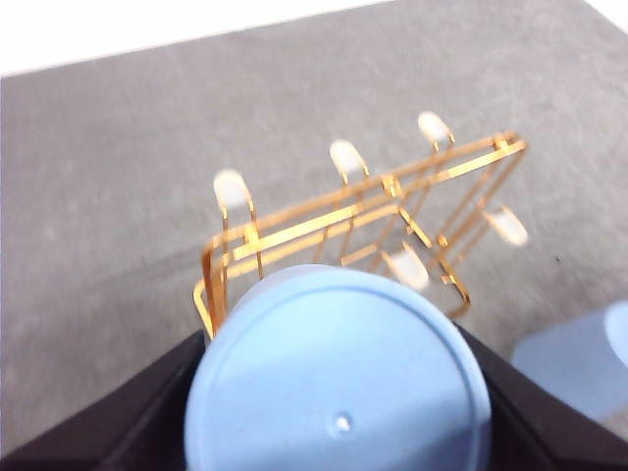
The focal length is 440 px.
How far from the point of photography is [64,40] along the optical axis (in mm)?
501

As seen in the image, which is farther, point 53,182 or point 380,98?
point 380,98

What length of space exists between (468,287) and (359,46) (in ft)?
1.238

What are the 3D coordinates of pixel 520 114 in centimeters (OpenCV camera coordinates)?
(25.7, -16.0, 59.5)

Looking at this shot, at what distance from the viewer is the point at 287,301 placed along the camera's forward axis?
81mm

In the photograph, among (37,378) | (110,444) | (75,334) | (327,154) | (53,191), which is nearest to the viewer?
(110,444)

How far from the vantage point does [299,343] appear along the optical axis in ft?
0.265

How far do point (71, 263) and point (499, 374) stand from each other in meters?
0.404

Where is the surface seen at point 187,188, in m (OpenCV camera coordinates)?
(-0.142, -0.047, 0.456)

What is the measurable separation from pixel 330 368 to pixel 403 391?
14mm

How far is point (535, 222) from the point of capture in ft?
1.637

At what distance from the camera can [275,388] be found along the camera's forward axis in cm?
7.9

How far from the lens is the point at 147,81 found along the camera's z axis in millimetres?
530

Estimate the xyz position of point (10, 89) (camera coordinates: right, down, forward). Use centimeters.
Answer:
(-35.0, -16.1, 49.3)

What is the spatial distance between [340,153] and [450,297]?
203 millimetres

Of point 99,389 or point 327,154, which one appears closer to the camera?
point 99,389

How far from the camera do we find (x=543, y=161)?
1.812ft

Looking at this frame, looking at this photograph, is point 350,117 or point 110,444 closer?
point 110,444

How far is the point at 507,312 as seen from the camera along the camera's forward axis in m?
0.434

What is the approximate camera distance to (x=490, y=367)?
8.7cm

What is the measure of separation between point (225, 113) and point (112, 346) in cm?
28.6

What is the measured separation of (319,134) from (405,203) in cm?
13.2

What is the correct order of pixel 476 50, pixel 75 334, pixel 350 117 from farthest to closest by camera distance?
pixel 476 50, pixel 350 117, pixel 75 334
